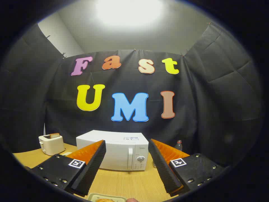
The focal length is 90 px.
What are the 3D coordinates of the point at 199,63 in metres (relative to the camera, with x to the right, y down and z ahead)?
(0.763, -0.503, 0.775)

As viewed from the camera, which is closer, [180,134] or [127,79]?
[180,134]

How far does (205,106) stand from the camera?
0.686m

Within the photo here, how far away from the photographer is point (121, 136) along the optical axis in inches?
20.90

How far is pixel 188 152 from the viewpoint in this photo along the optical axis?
2.149 ft

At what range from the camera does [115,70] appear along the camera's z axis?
94.1 centimetres

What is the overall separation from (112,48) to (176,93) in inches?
87.87

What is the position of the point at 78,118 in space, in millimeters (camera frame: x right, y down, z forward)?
(-548, 198, 773)

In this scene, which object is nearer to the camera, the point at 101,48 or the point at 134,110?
the point at 134,110

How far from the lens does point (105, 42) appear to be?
6.204ft

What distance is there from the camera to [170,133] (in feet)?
2.499

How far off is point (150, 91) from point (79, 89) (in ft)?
2.403

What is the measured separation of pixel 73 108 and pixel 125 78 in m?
0.640

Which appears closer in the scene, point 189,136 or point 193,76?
point 189,136

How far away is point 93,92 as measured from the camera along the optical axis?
0.862m

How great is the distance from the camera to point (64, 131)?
2.287 ft

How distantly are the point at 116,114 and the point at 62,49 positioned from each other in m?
1.988
